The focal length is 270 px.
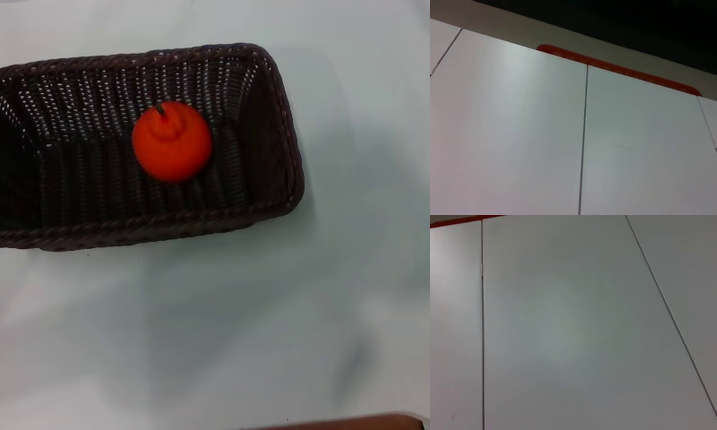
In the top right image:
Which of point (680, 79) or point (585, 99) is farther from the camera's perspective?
point (680, 79)

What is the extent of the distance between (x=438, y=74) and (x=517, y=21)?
1293 millimetres

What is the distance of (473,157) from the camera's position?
0.535 meters

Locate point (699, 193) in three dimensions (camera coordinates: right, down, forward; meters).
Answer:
(0.299, 0.197, 0.640)

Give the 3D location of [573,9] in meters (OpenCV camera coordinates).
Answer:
(0.018, -0.661, 1.829)

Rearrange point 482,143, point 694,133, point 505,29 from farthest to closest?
point 505,29
point 694,133
point 482,143

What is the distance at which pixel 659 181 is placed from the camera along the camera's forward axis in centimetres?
62.9

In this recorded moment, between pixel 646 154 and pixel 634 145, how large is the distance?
0.113 feet

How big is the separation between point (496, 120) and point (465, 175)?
142 millimetres

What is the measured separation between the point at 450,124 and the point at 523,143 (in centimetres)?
15.1

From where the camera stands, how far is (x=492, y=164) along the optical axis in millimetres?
537

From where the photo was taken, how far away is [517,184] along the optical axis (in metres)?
0.526

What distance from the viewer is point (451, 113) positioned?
586 millimetres

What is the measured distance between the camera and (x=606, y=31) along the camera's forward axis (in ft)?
6.379

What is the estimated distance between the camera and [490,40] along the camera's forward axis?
30.85 inches

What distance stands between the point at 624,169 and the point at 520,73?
362 mm

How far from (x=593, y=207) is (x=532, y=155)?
16.3 centimetres

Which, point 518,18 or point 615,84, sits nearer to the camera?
point 615,84

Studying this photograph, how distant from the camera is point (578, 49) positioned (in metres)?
1.839

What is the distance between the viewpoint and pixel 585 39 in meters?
1.943

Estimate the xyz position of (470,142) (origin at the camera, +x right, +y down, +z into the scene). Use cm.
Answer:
(-20.1, 6.8, 55.5)

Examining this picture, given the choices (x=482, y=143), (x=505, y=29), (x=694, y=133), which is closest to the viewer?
(x=482, y=143)

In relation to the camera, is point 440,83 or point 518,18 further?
point 518,18
